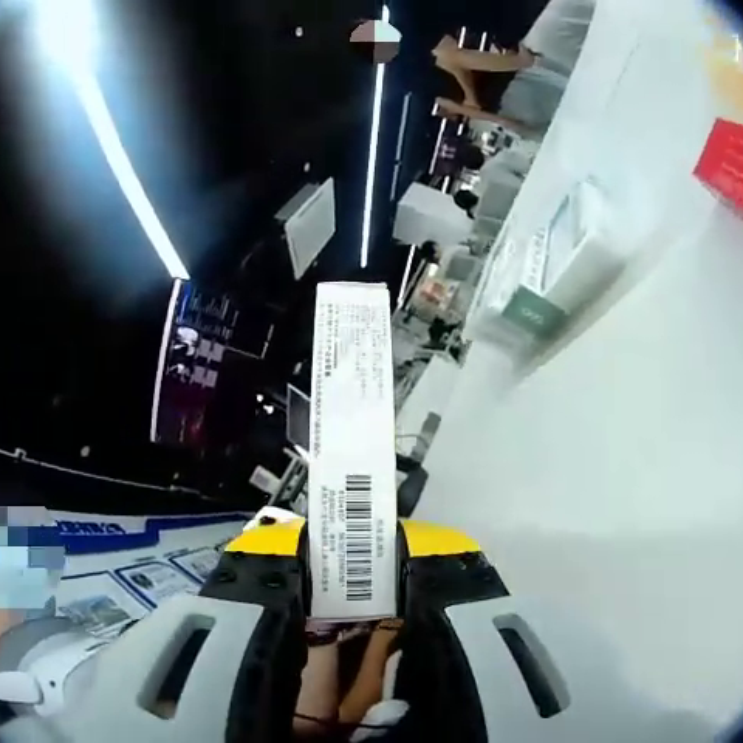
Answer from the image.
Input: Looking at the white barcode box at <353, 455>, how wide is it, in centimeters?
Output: Close to 2.8 cm.
